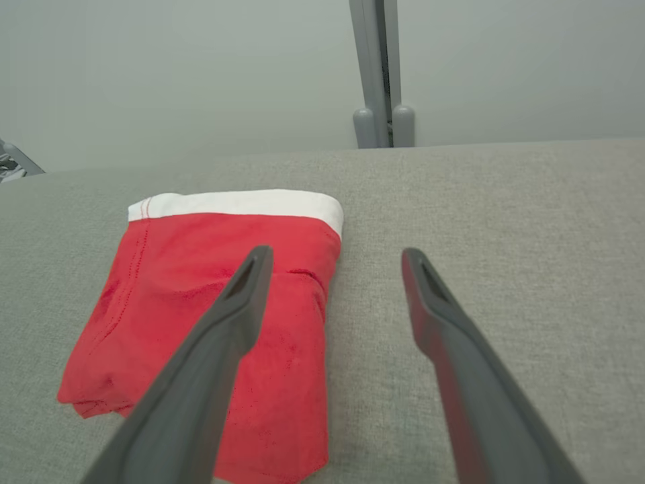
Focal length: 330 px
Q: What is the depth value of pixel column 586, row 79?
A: around 446 millimeters
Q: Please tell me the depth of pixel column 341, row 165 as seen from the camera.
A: around 329 millimeters
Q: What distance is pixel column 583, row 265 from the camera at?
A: around 198 millimeters
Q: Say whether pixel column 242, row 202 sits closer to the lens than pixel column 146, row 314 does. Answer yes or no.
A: no
